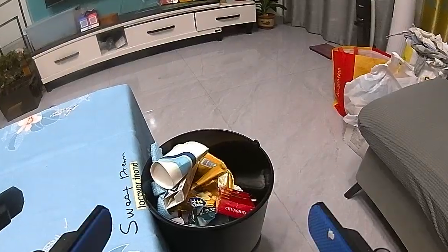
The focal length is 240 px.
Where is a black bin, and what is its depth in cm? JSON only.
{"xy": [211, 231], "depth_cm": 30.7}
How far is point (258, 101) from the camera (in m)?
1.291
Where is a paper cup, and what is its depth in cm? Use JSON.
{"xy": [173, 168], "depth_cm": 37.1}
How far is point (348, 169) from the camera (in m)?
0.867
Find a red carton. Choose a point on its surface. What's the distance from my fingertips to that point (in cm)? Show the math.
Where the fingertips would meet: at (214, 204), depth ≈ 12.9 cm
Red carton: at (235, 203), depth ≈ 34.4 cm
Forward = object depth − fingertip depth = 34.4 − 12.9 = 21.5 cm
Right of the fingertips ≈ 3.2 cm
Down from the fingertips ≈ 5.9 cm
Distance = √(forward² + right² + down²) = √(21.5² + 3.2² + 5.9²) = 22.5 cm
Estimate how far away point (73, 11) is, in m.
1.489
